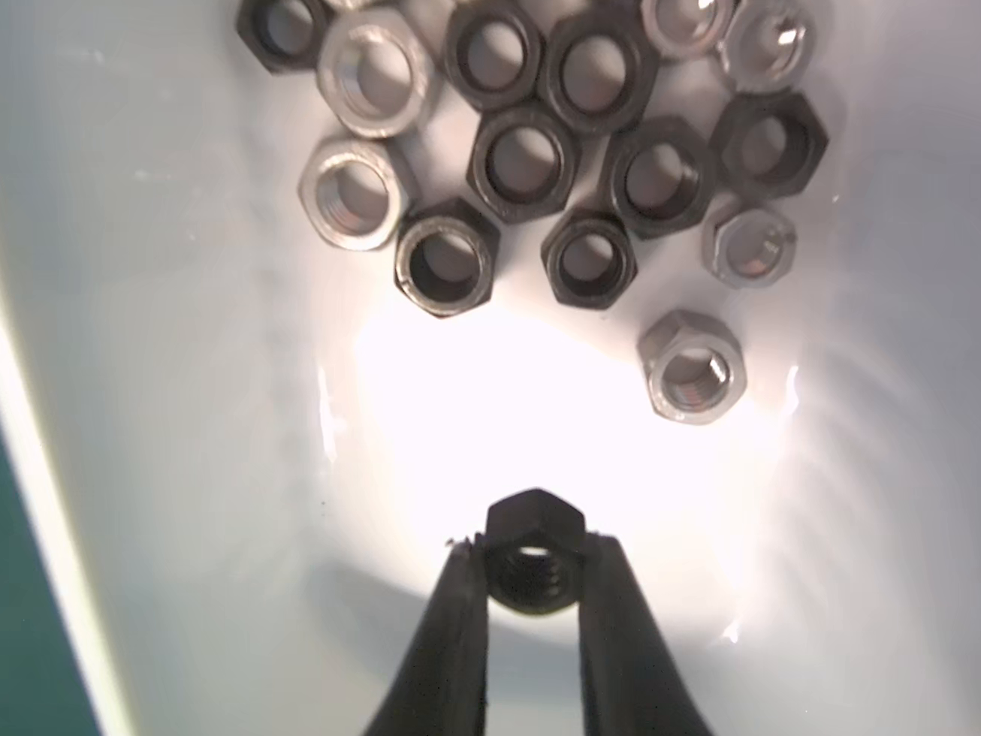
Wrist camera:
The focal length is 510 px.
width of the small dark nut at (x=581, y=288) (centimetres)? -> 2.1 cm
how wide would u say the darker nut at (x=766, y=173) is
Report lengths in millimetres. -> 25 mm
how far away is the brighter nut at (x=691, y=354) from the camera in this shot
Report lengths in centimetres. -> 13.1 cm
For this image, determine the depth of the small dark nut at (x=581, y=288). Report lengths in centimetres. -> 12.4 cm
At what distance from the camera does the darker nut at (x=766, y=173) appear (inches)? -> 4.7 in
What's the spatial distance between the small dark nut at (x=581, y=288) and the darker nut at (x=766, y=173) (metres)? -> 0.050 m
